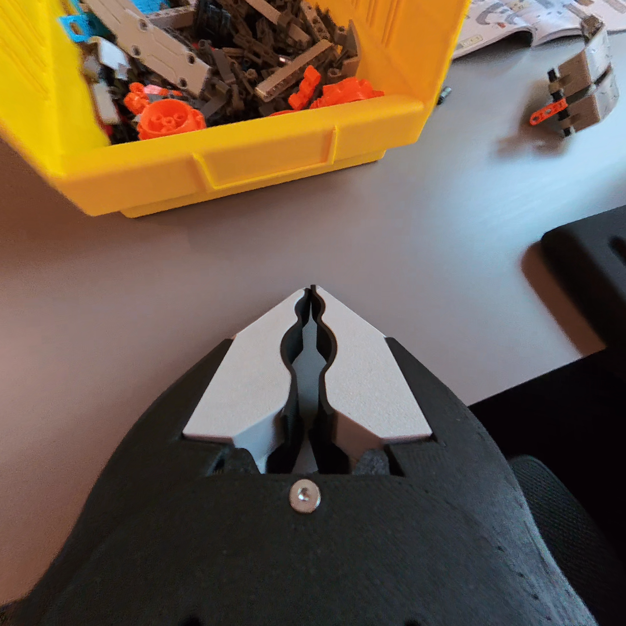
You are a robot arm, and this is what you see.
Q1. The grey table at (440,237) farther than the yellow bin at (237,162) by, in inches?
A1. Something like 1.7 inches.

Q2. Say the depth of the spot at (272,291). [inches]
A2. About 6.4 inches from the camera.

Q3. how far past the spot at (368,403) is the spot at (25,377), depth-wise
[inches]
A3. I'd say 2.5 inches.

